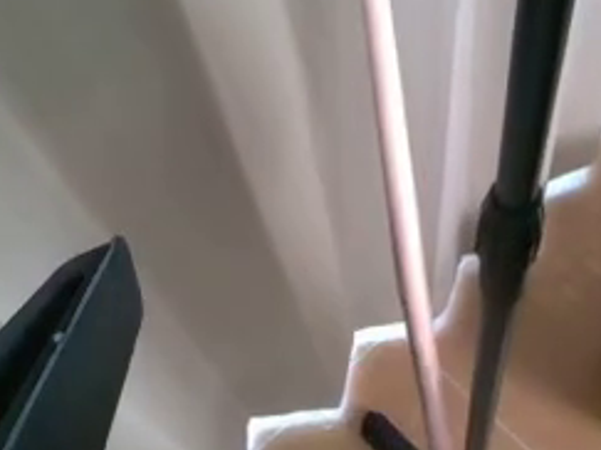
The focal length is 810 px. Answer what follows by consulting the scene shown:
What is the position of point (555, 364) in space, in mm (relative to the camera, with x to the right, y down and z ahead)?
(391, 213, 1193)

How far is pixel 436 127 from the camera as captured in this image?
85.7 centimetres

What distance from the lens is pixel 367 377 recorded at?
1.24m

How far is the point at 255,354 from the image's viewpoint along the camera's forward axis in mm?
996

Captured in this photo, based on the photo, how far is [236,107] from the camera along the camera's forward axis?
61.8 centimetres

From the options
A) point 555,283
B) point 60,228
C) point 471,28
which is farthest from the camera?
point 555,283

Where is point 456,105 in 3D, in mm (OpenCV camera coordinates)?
(164, -125, 848)

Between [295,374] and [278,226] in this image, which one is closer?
[278,226]

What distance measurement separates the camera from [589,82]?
42.99 inches

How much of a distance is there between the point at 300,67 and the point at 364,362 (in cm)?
61.6

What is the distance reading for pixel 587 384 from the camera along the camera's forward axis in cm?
116.5

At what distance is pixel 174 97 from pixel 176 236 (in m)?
0.19

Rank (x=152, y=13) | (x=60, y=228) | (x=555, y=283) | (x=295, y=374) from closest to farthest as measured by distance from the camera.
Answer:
(x=152, y=13) → (x=60, y=228) → (x=295, y=374) → (x=555, y=283)

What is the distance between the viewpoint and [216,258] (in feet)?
2.64

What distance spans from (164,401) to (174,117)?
352 millimetres

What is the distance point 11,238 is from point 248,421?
25.69 inches

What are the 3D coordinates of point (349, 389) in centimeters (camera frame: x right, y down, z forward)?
(7.7, 25.5, 123.2)

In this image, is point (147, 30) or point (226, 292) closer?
point (147, 30)

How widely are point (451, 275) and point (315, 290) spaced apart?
1.130 ft

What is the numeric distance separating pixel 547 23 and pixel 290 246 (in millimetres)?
517

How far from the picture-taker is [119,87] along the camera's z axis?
0.60m

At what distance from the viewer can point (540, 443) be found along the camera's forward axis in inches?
44.47

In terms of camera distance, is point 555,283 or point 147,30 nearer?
point 147,30
